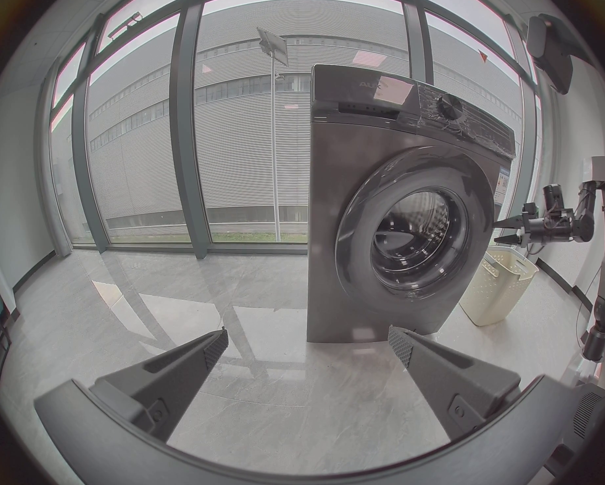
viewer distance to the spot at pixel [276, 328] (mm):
675
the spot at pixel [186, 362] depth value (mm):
56
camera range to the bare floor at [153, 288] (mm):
837
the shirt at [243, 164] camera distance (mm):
Not in this picture
